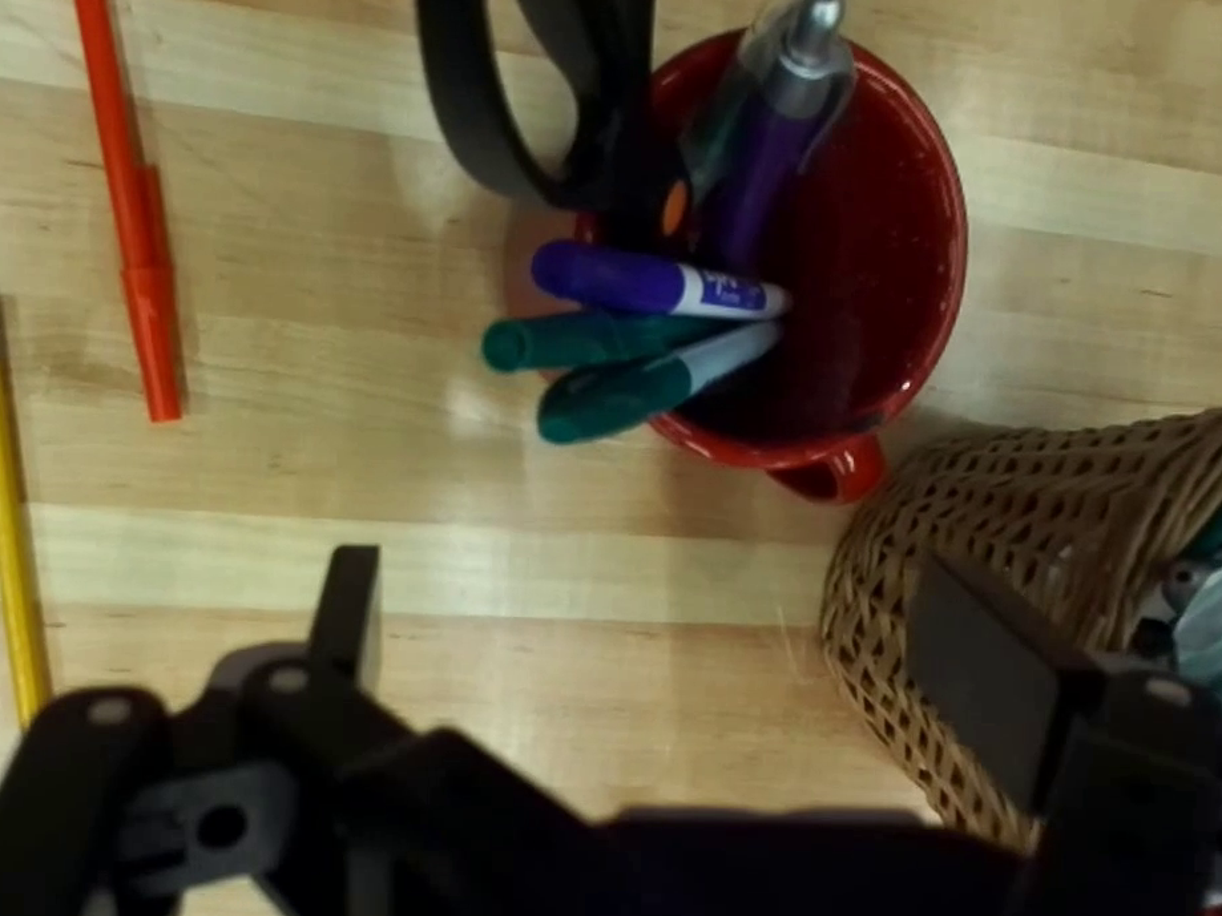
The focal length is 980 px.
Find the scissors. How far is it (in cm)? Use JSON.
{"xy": [621, 181], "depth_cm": 16.5}
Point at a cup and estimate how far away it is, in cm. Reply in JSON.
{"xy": [863, 243], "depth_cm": 23.7}
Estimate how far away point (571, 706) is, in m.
0.29
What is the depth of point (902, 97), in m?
0.20
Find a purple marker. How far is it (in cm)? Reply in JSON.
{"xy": [621, 281], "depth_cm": 17.3}
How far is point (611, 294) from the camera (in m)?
0.17
